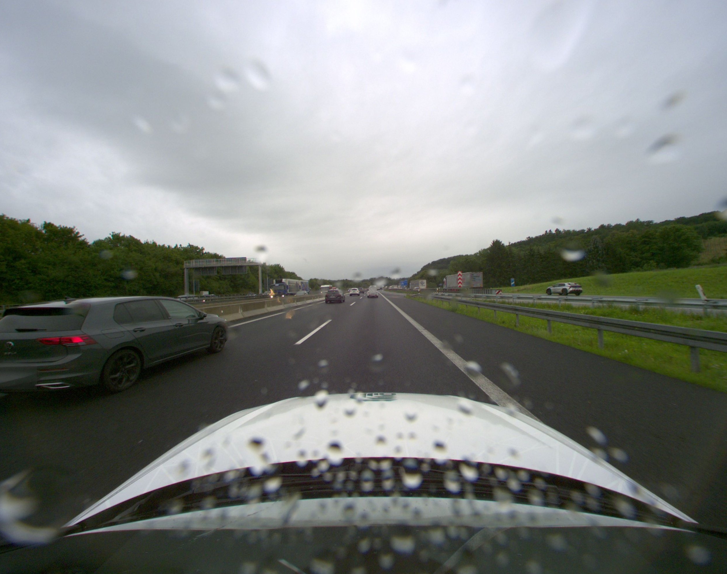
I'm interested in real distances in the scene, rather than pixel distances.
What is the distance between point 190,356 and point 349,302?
2557cm

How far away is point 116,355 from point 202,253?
3370 inches

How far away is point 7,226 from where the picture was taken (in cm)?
3713

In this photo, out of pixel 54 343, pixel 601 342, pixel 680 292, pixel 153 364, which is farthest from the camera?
pixel 680 292

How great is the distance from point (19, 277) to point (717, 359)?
195 feet

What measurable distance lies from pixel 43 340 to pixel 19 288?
5150 centimetres

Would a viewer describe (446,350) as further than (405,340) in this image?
No

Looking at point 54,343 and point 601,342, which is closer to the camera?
point 54,343

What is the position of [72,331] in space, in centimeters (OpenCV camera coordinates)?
(-383, 57, 381)

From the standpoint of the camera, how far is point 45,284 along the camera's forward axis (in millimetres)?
38217

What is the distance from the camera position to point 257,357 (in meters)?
6.32

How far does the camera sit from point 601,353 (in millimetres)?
6242

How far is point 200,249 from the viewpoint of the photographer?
7889 centimetres

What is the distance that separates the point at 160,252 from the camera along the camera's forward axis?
61.4 meters

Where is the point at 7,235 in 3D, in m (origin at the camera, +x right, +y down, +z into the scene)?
(-45.90, -6.50, 37.34)

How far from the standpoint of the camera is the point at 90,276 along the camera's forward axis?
43.4 m

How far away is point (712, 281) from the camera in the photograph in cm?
2616

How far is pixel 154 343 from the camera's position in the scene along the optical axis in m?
5.10

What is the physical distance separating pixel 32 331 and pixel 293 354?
4.01 m

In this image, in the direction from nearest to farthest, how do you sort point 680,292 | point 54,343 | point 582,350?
1. point 54,343
2. point 582,350
3. point 680,292

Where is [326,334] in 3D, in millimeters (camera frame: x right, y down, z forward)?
(-1228, 1572, 9461)

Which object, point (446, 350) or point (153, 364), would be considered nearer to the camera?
point (153, 364)

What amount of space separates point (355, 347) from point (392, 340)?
1380 millimetres
